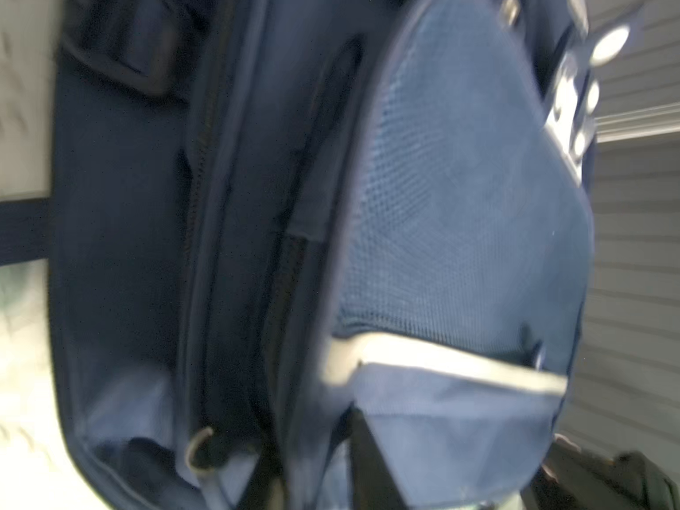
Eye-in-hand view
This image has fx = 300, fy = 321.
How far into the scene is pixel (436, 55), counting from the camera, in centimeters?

7.4 centimeters

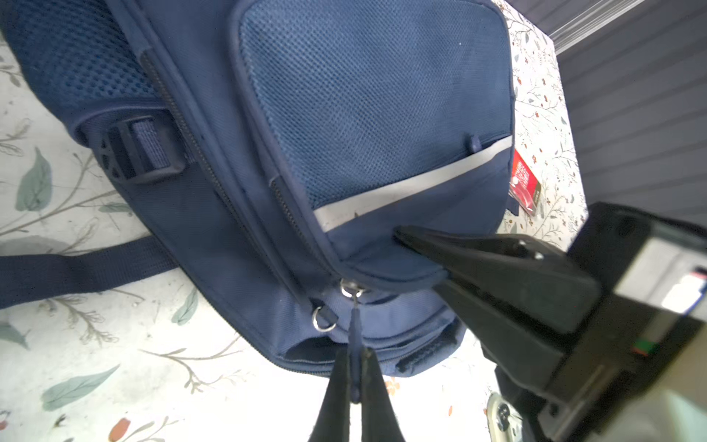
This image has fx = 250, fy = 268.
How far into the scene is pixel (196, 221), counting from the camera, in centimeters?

13.9 centimeters

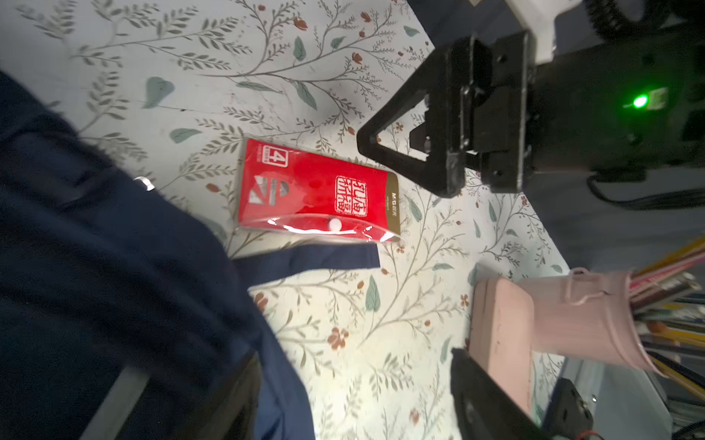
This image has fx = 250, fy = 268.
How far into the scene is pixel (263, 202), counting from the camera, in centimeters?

21.6 centimeters

